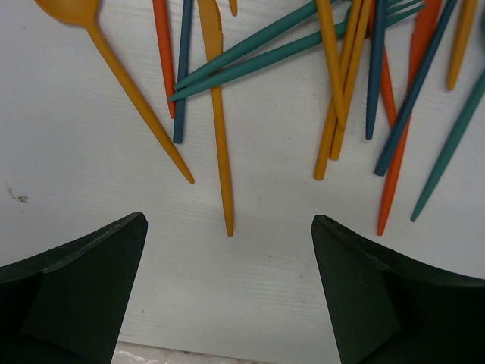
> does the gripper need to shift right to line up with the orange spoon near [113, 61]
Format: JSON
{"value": false}
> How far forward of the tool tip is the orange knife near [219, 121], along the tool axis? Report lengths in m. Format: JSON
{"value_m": 0.095}
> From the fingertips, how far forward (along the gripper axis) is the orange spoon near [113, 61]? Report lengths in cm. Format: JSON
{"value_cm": 11.3}
